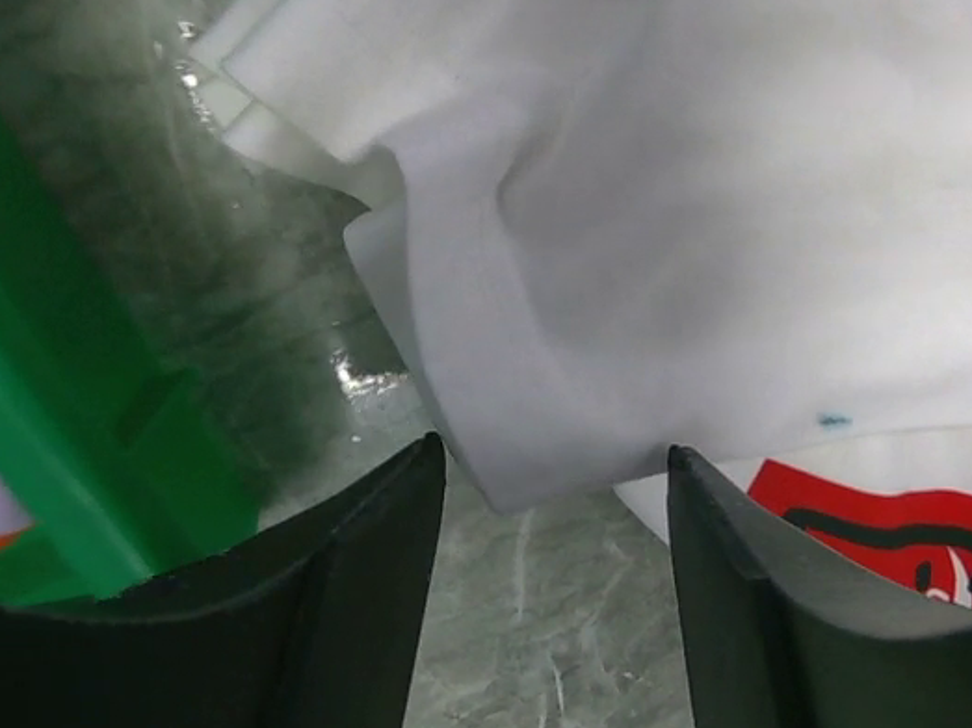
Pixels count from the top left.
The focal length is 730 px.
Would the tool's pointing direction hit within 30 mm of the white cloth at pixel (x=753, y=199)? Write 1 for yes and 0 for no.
0

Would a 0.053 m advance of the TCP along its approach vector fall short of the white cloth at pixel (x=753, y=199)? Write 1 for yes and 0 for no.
0

